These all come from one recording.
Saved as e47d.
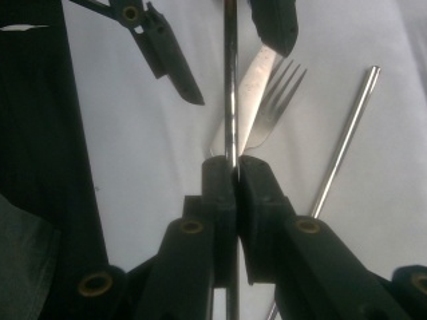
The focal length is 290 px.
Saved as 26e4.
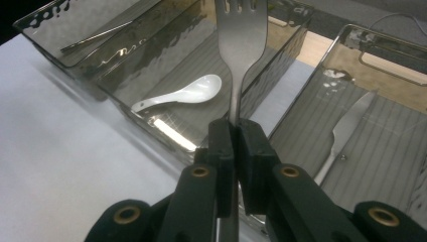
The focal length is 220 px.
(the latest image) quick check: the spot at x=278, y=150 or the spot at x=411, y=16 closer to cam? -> spot at x=278, y=150
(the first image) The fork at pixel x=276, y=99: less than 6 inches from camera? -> No.
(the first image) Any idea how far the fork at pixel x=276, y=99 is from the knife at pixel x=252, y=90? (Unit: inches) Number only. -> 1.1
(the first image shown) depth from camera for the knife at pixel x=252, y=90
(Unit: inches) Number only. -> 7.3
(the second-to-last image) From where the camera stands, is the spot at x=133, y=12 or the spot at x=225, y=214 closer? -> spot at x=225, y=214
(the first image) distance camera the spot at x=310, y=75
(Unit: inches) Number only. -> 8.2
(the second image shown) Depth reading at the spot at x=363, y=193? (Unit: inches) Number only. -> 9.6
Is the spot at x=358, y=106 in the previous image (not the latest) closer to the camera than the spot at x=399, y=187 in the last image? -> Yes.
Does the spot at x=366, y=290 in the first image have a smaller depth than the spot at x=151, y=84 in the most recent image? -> Yes.
